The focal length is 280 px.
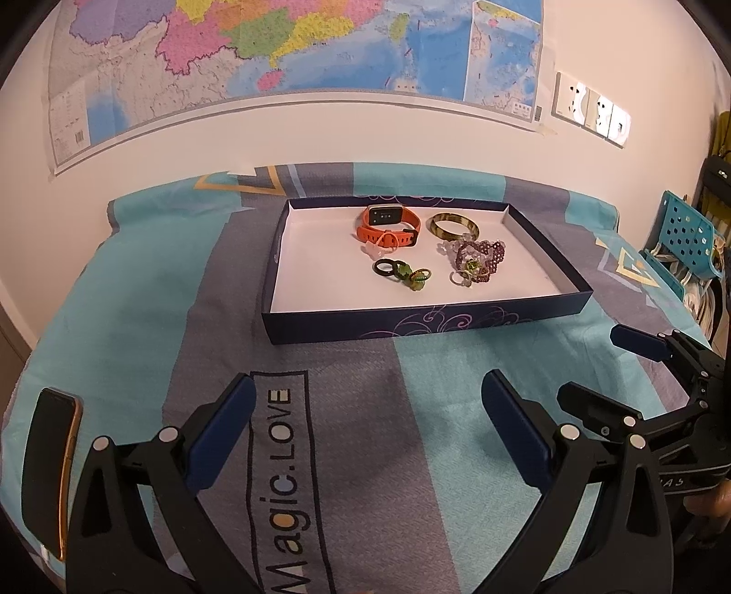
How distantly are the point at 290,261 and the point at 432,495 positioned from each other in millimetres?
230

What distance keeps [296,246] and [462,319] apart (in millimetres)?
178

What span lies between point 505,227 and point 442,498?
344mm

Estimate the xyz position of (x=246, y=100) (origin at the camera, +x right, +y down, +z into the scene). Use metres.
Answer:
(-0.169, -0.269, 0.294)

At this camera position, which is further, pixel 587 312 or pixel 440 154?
pixel 440 154

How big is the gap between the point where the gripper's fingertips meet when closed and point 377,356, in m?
0.06

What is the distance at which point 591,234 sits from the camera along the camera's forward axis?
381 mm

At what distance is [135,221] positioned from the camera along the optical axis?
338 mm

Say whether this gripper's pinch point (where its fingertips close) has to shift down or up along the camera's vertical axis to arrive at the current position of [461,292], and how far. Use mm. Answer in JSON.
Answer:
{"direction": "up", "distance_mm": 37}

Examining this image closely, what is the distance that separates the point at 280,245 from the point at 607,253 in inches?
19.21

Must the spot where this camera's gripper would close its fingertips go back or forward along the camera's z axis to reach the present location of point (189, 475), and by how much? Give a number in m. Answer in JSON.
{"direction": "back", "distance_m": 0.078}

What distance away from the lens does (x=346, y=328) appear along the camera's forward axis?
191mm

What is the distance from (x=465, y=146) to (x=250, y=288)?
373 millimetres

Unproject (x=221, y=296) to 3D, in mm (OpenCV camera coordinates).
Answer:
(-129, 2, 224)

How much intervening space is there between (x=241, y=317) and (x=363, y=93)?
32.7 cm

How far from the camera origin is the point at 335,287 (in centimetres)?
24.1

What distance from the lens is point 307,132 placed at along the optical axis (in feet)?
1.13

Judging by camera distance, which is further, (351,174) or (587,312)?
(351,174)

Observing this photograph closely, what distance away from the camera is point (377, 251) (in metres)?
0.27

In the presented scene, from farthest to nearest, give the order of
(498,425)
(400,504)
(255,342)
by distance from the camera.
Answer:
1. (255,342)
2. (400,504)
3. (498,425)

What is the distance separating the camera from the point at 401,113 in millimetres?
340

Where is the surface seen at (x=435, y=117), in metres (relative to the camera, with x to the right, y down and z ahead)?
(0.098, -0.261, 0.346)

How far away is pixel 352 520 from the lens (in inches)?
4.38

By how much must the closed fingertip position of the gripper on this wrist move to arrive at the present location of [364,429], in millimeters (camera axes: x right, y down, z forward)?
(-2, 45, 22)

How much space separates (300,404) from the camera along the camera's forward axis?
0.16 meters

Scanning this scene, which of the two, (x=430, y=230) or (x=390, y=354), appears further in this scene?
(x=430, y=230)

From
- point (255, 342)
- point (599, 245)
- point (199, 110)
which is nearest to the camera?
point (255, 342)
